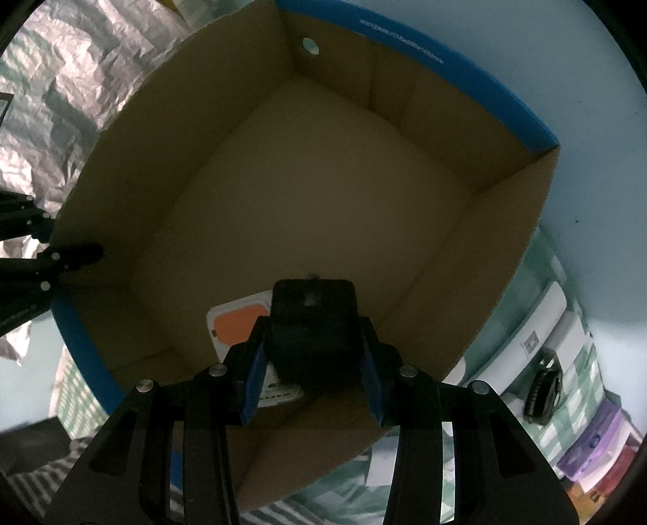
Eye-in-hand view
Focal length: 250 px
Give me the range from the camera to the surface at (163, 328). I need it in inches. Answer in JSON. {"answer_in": 7.9}
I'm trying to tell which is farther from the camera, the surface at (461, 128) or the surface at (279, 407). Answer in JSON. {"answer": "surface at (279, 407)"}
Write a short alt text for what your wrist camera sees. A robot gripper reaches over an open cardboard box with a white and orange item inside, surrounded by assorted objects on a table.
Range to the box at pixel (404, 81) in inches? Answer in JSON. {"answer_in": 5.1}
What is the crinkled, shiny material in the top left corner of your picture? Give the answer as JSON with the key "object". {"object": "silver foil-like sheet"}
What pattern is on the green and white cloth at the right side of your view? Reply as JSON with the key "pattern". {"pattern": "checked"}
